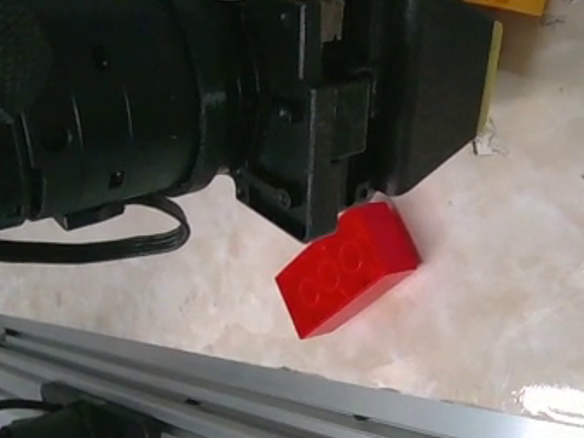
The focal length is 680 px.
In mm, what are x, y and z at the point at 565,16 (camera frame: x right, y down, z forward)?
(88, -65, 213)

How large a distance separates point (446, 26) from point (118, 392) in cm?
41.8

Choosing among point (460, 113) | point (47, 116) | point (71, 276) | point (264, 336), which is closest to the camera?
point (47, 116)

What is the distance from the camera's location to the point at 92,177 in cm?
15.5

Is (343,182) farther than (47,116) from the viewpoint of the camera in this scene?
Yes

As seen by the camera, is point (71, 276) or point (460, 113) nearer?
point (460, 113)

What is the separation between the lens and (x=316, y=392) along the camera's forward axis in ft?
1.110

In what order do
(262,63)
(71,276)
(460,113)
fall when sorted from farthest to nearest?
(71,276) > (460,113) > (262,63)

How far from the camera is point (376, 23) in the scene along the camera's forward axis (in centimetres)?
17.3

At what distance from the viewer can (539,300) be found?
0.228 m

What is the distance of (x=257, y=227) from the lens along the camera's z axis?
0.357 metres

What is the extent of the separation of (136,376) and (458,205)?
33.2 cm

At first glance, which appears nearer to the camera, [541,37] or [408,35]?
[408,35]

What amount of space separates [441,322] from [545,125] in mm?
88

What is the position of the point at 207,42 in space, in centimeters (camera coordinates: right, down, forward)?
(-1.9, -4.1, 16.3)

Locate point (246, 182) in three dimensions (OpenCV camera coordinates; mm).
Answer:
(-12, -10, 188)

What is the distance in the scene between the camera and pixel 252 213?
358mm

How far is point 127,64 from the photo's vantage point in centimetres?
15.4

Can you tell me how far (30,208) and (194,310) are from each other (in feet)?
0.877

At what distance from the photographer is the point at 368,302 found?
287 millimetres

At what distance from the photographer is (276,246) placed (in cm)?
34.5

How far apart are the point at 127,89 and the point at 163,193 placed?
32mm

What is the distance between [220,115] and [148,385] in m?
0.367
